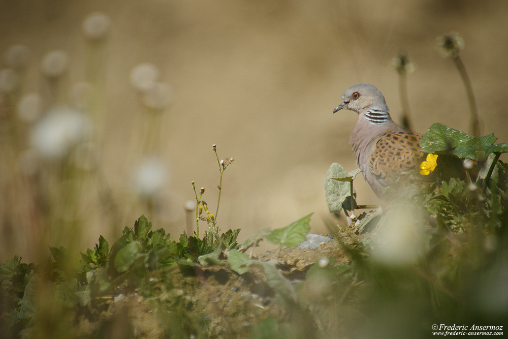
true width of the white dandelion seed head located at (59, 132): 4cm
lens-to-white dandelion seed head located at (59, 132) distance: 45cm
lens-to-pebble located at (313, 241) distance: 67cm
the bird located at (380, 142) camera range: 72cm
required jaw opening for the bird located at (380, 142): 9cm
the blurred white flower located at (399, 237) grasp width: 4cm
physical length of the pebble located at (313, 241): 4cm
